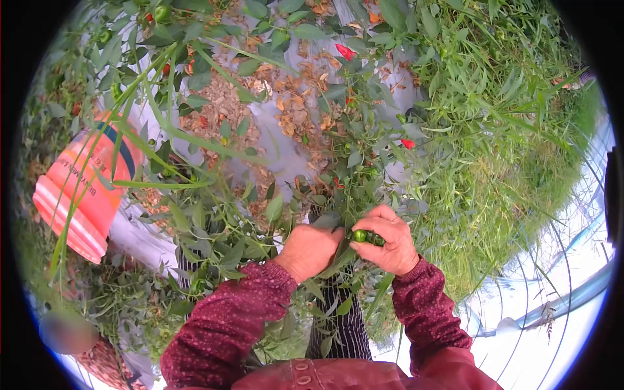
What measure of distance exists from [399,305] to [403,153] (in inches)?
14.03

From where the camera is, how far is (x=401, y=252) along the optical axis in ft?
0.877

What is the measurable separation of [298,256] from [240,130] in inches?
15.26

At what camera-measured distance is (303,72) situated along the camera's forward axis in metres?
0.429

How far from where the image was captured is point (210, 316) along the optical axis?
0.675 ft

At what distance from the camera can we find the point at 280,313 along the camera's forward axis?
0.856 ft

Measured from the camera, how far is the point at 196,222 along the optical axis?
0.296m

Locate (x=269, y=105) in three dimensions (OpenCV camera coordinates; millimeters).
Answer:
(-120, -240, 478)

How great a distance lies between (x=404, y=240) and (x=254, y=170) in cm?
48.8

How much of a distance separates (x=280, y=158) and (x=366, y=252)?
0.425 metres

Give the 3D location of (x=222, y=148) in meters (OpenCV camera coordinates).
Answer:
(-0.267, -0.138, 0.524)

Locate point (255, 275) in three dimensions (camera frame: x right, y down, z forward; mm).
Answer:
(-88, 116, 270)

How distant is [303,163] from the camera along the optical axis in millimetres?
641

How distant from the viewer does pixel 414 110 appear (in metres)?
0.494

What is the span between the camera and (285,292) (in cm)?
25.9

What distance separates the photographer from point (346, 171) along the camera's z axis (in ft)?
1.278
